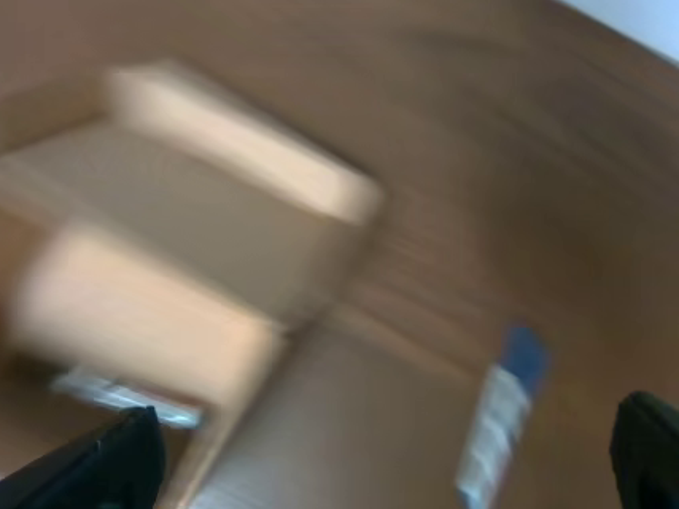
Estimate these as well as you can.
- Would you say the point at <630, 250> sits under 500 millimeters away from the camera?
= Yep
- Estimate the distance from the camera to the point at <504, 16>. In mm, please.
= 440
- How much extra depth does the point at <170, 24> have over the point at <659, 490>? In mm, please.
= 342
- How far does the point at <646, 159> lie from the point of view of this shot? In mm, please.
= 432
